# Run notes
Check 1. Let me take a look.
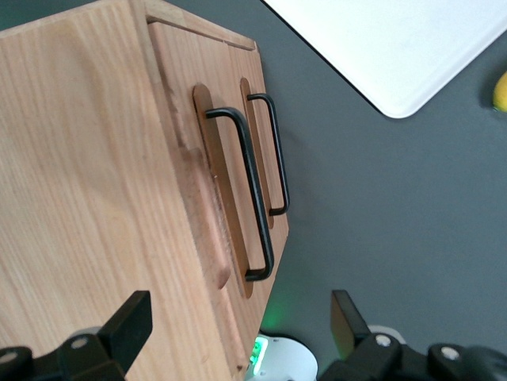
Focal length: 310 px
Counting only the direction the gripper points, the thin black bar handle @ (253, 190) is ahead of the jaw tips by 11.9 cm.
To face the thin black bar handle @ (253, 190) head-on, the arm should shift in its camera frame up.
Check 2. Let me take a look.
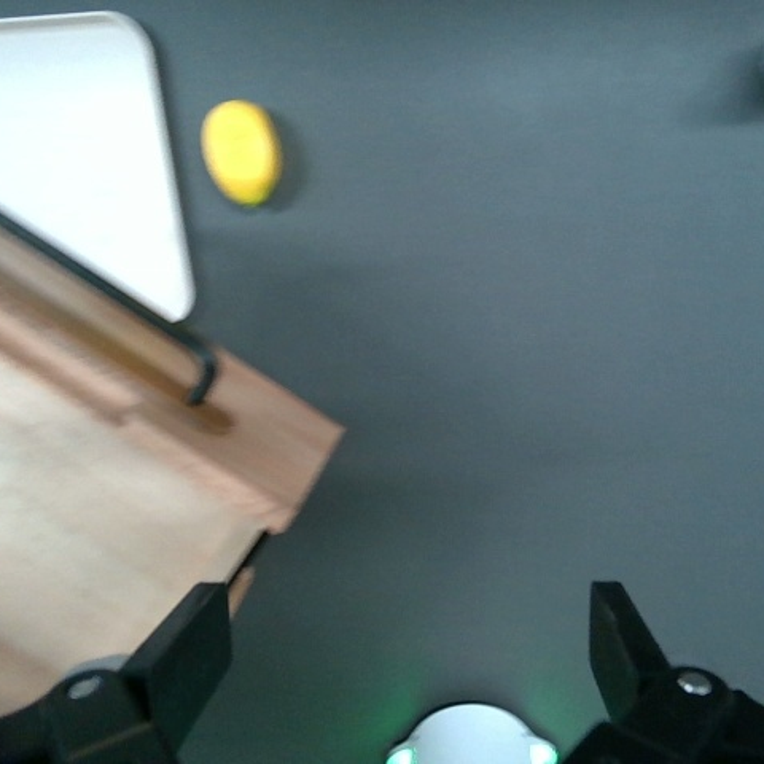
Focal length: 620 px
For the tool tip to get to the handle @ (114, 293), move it 16.2 cm left, 7.8 cm up and 17.3 cm forward.
